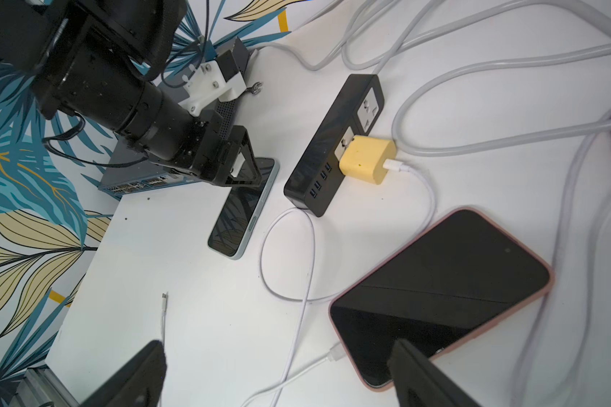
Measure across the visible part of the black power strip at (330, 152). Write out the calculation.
True size: about 15.8 cm
Edges: (300, 207), (374, 75)
Size in pixels = sqrt((374 - 300)^2 + (207 - 75)^2) = 151 px
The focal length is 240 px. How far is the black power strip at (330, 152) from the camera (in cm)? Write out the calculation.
Distance from the camera = focal length * true size / size in pixels = 240 * 15.8 / 151 = 25.1 cm
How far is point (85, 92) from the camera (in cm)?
18.8
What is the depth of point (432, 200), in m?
0.225
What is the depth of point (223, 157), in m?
0.256
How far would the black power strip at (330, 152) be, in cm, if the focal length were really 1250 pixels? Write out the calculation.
Distance from the camera = focal length * true size / size in pixels = 1250 * 15.8 / 151 = 130.8 cm
